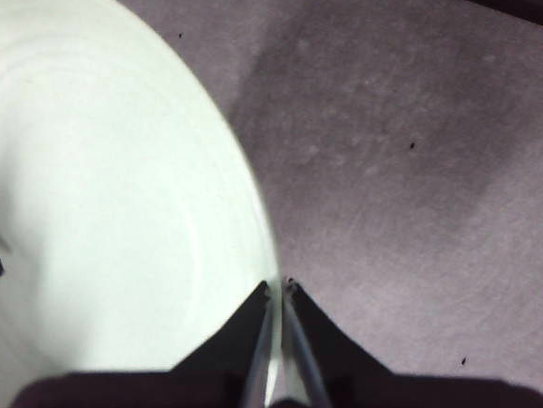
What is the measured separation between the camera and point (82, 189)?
6.34 inches

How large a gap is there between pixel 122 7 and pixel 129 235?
0.077m

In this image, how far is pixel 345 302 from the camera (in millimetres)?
344

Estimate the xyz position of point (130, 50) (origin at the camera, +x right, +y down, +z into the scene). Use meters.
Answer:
(-0.043, -0.047, 0.133)

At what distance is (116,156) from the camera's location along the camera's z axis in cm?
15.3

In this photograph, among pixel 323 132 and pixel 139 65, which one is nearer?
pixel 139 65

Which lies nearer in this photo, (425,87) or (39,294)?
(39,294)

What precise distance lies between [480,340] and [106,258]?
10.86 inches

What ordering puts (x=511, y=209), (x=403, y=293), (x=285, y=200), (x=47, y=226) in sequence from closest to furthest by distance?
(x=47, y=226) → (x=511, y=209) → (x=403, y=293) → (x=285, y=200)

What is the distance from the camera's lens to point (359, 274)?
33.8 cm

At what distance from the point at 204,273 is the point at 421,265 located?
0.220 m

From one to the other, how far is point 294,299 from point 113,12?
9.9 cm

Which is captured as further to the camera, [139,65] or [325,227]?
[325,227]

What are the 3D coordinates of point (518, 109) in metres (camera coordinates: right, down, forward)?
(0.171, -0.066, 0.291)

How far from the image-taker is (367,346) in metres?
0.341

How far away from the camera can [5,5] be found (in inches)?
5.52

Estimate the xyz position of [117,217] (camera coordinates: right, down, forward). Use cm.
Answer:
(-5.7, 0.5, 15.9)

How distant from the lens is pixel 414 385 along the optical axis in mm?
57

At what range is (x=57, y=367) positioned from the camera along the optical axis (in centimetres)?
17.5

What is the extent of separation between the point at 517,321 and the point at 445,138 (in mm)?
142

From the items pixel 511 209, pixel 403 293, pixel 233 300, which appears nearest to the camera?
pixel 233 300

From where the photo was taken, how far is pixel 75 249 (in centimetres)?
16.7
